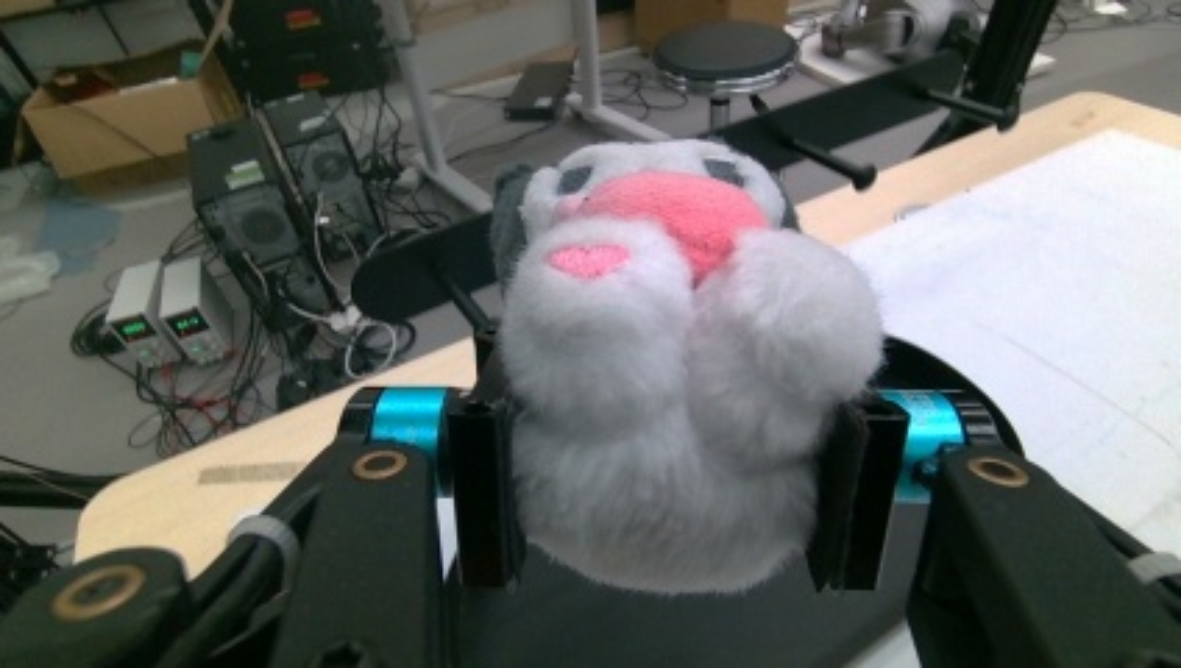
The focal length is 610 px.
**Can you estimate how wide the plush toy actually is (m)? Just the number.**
0.043

